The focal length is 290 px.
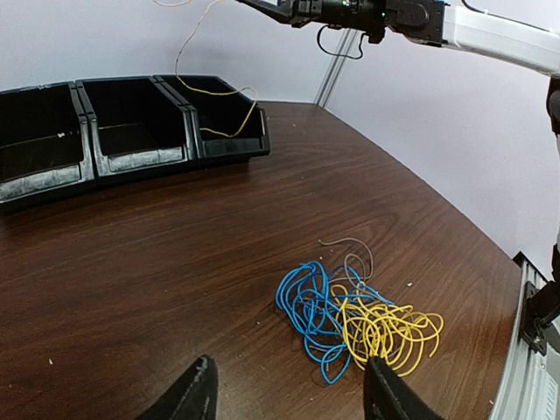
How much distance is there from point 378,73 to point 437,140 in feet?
0.797

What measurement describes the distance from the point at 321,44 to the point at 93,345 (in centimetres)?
81.2

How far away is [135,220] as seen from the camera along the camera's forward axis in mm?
274

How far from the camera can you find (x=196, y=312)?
8.90 inches

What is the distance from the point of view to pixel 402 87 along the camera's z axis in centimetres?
67.2

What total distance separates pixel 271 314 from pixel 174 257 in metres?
0.104

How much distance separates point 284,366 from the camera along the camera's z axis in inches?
8.51

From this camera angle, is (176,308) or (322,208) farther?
(322,208)

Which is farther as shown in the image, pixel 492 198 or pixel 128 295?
pixel 492 198

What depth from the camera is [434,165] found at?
2.193 ft

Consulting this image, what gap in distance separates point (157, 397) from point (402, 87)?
0.791 metres

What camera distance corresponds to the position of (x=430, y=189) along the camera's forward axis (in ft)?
2.048

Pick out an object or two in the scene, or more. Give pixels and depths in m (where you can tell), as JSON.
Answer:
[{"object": "yellow coil", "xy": [389, 328], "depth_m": 0.240}, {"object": "brown wire", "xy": [356, 256]}, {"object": "blue coil", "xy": [306, 306], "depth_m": 0.257}]

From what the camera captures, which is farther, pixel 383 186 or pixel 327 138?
pixel 327 138

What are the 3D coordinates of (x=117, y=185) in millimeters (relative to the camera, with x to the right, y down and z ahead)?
(-197, -39, 301)

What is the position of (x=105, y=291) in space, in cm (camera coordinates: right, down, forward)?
(-15.0, 6.0, 20.6)

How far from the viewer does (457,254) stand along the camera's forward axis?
44.5cm

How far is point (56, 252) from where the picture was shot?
20.9 cm
